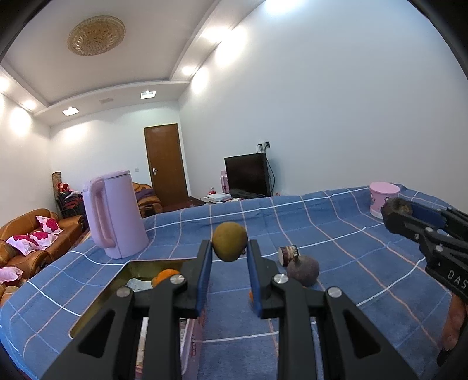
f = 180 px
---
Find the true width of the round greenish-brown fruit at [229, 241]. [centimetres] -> about 2.4 cm
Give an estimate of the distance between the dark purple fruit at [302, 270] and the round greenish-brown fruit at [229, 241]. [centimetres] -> about 16.2 cm
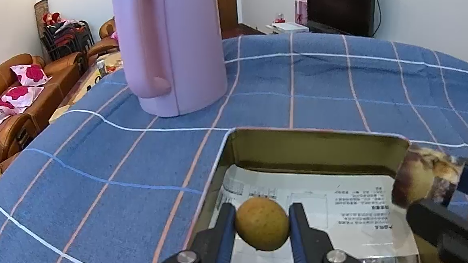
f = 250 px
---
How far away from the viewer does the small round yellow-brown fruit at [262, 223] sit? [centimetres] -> about 10.1 cm
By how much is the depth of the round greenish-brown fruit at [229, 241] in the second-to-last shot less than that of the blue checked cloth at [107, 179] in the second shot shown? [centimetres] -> 9.9 cm
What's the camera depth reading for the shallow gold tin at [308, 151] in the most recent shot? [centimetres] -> about 20.1 cm
